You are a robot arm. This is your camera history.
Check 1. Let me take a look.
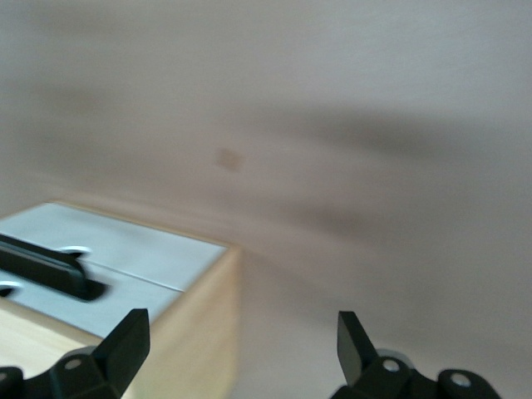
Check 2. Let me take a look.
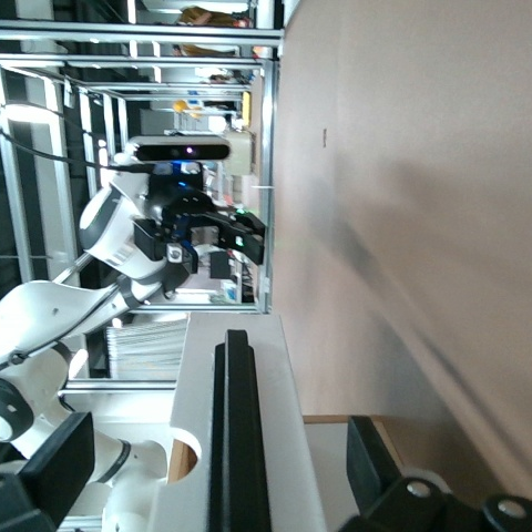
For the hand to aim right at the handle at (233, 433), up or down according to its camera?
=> Down
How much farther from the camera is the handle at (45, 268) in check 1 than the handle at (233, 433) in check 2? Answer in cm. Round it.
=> 13 cm
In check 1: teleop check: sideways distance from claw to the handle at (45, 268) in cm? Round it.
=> Left by 21 cm
